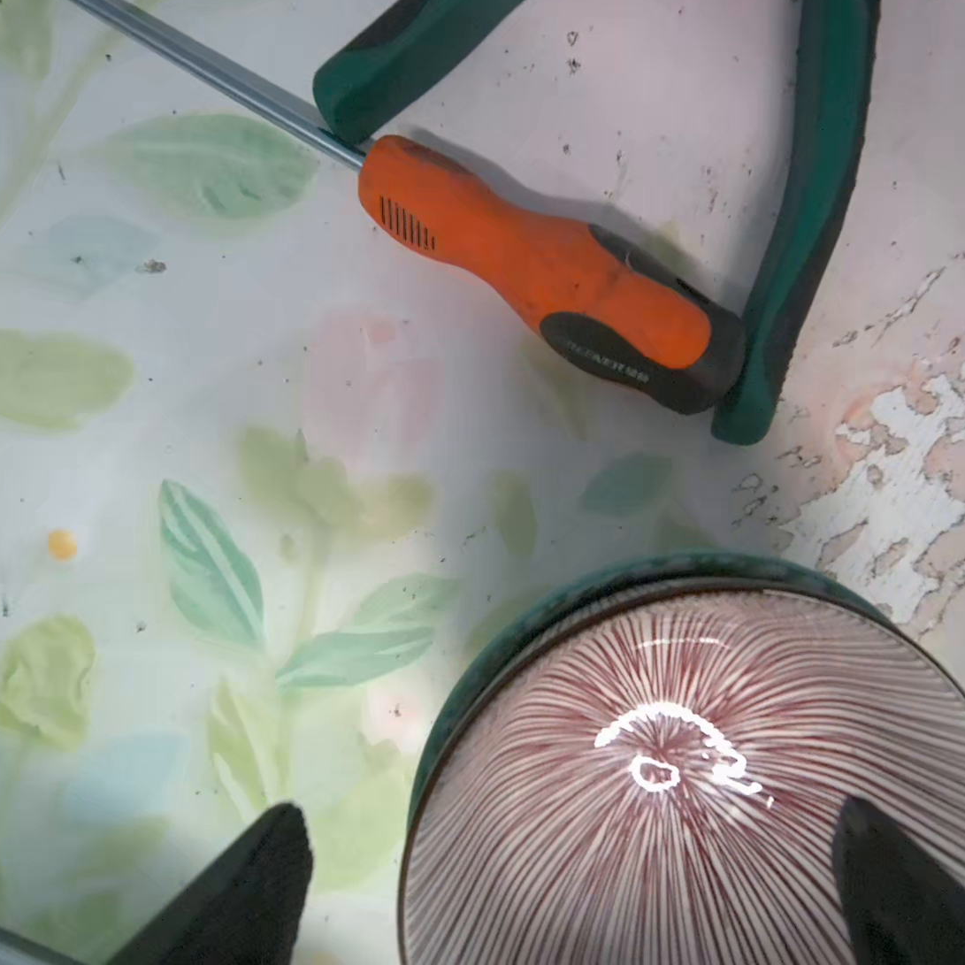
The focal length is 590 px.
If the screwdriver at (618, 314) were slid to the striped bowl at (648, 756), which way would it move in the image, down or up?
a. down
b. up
a. down
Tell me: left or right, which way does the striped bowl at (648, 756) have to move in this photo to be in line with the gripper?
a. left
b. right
a. left
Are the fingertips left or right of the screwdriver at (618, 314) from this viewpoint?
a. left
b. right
a. left
